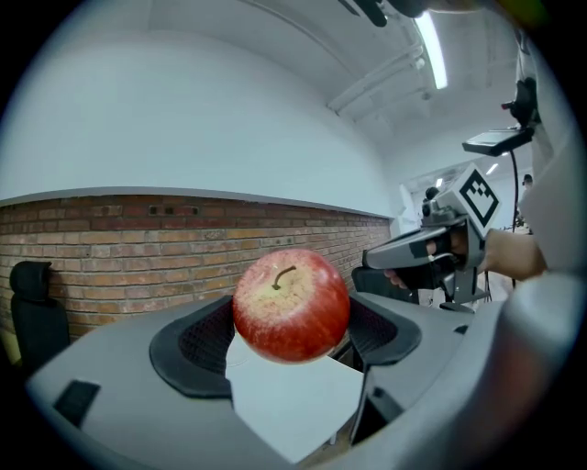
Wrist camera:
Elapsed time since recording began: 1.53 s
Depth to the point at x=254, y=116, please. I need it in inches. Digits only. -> 25.4
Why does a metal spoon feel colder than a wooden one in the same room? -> Metal conducts heat away from your hand faster than wood does.
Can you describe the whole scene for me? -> A gripper in the foreground is holding up a piece of fruit in an indoor room. Behind it is a wall that is brick below and plain white above, with a black chair at the left. On the right, a person's arm is near another gripper-like device with a black and white square marker on it.
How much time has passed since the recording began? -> 1.53 seconds
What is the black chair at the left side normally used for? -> It is normally used for sitting on.
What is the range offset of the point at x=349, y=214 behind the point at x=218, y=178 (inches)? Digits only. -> 34.6
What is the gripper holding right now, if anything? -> A red apple.
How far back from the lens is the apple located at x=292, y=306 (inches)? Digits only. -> 2.4
